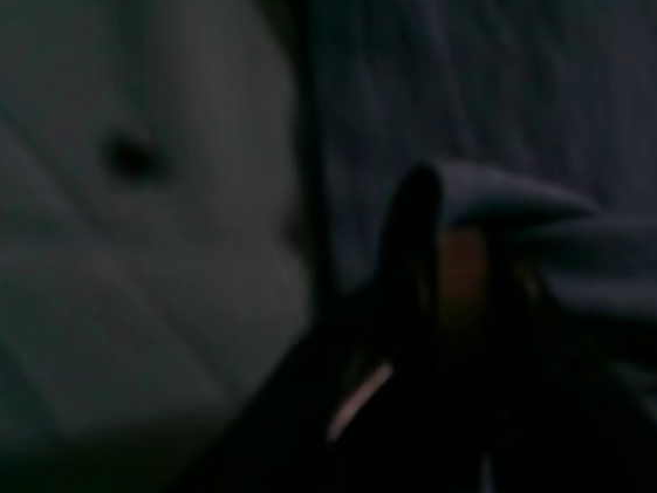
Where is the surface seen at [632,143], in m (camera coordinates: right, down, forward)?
(0.094, -0.032, 0.186)

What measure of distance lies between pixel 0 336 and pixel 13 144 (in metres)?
0.053

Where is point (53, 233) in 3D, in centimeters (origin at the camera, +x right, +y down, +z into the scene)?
(-7.0, -0.2, 18.7)

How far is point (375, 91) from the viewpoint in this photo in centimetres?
19.9

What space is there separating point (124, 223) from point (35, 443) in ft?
0.196

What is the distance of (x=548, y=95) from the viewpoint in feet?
0.642

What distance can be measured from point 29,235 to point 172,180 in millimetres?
38

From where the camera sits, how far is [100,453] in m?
0.166

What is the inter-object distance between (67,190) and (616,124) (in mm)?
159

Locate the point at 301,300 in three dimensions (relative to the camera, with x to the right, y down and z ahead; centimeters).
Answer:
(-0.6, 1.5, 17.7)

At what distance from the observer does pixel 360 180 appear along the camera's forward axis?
0.619ft

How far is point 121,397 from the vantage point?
0.171 meters

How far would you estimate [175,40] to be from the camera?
0.675 ft

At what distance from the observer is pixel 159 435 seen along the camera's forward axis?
0.167 metres

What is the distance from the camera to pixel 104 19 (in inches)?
8.21

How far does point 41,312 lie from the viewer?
7.07 inches

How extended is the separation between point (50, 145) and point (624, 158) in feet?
0.534
